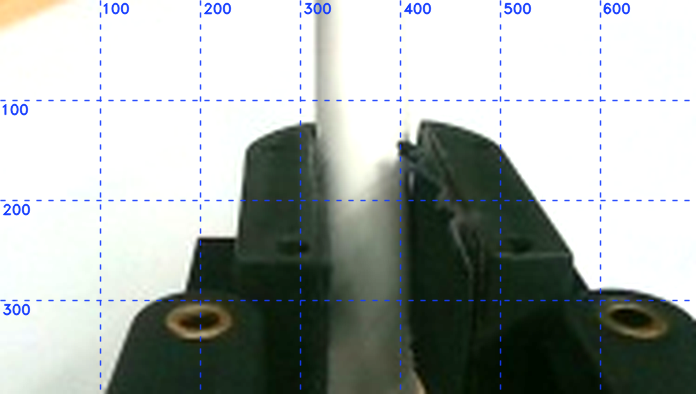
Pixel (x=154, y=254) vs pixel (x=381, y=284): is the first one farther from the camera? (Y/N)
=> Y
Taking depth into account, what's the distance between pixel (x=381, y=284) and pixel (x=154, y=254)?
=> Roughly 15.9 centimeters
